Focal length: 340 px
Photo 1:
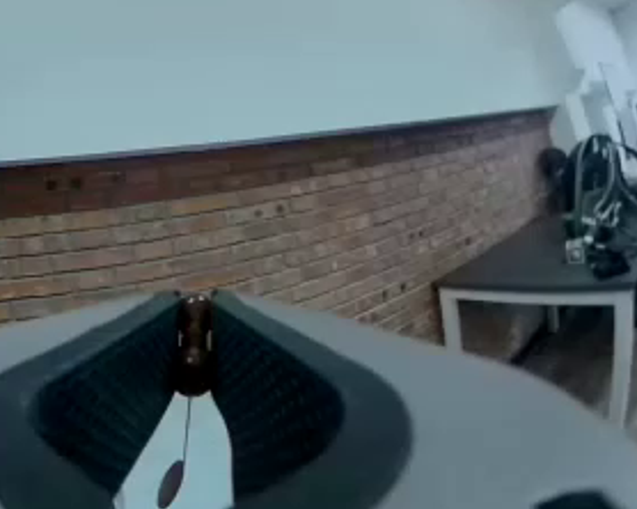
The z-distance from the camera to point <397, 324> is 1.52 meters.
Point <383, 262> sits 1.47 meters from the camera.
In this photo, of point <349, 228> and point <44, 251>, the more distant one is point <349, 228>.
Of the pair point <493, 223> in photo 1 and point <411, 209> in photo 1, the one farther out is point <493, 223> in photo 1.
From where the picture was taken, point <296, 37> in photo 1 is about 1.07 meters away.
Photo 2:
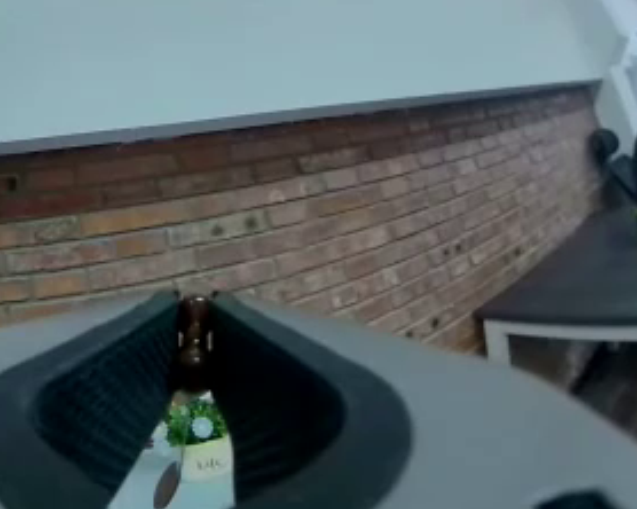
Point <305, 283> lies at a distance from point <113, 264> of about 0.45 meters.
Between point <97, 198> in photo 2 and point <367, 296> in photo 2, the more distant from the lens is point <367, 296> in photo 2.
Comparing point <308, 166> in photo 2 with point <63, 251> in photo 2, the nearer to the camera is point <63, 251> in photo 2.
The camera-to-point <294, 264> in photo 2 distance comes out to 0.88 meters.
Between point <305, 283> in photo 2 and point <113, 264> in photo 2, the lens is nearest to point <113, 264> in photo 2.
